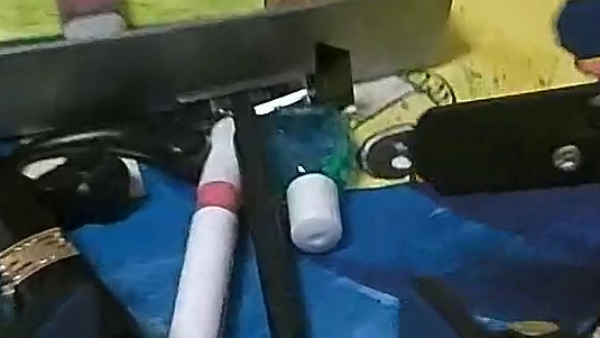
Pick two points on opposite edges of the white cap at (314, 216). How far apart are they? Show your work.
True size ≈ 2.2 cm
Endpoints: (310, 173), (319, 253)
Size in the image = sqrt((319 - 310)^2 + (253 - 173)^2) = 81 px
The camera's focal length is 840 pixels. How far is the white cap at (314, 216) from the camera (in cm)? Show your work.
Depth = focal length * true size / size in the image = 840 * 2.2 / 81 = 22.8 cm
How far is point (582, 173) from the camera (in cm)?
14.5
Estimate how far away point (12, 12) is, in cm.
32.1
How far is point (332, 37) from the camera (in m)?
0.28
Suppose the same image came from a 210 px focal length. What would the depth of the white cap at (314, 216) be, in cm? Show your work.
Depth = focal length * true size / size in the image = 210 * 2.2 / 81 = 5.7 cm
